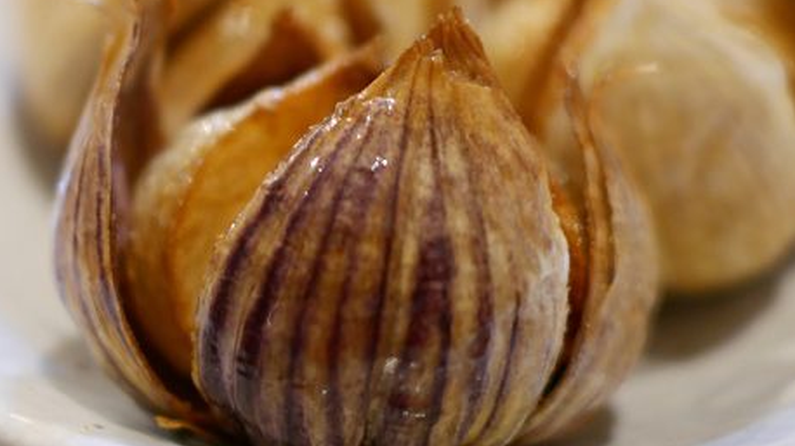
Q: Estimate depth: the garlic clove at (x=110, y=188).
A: 157 mm.
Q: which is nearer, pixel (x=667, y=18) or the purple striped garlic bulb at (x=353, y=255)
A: The purple striped garlic bulb at (x=353, y=255).
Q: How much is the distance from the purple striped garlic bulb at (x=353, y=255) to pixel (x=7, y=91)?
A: 77 mm.
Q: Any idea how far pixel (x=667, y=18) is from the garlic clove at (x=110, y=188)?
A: 55 mm.
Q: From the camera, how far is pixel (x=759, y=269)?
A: 178 mm.
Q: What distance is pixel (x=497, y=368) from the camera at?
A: 145 mm.
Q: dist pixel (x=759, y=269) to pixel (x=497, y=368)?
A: 46 mm.
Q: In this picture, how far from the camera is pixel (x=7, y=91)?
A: 212 mm.
